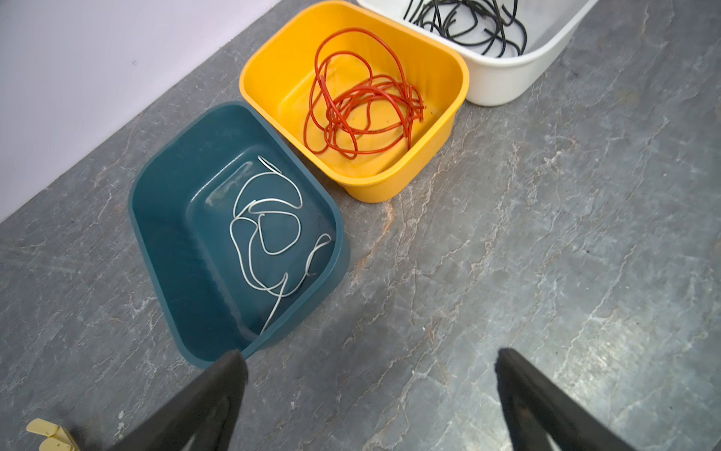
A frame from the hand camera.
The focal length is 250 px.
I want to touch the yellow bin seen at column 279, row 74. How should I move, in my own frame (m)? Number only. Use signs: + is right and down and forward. -0.109, -0.101, 0.320
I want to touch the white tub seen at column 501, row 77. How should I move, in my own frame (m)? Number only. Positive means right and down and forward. 0.132, -0.094, 0.208
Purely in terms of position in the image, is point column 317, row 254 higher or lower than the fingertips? higher
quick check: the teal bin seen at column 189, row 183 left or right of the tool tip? left
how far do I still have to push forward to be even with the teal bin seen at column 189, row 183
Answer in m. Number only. 0.246
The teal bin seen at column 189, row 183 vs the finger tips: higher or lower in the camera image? higher
